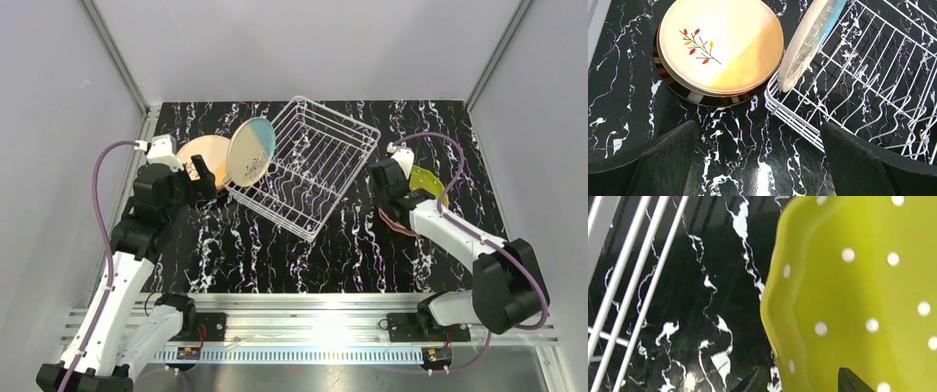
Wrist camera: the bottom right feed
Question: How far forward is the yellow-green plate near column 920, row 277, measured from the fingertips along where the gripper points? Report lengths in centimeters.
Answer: 5.5

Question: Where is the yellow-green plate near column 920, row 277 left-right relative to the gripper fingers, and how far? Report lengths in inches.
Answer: 2.6 right

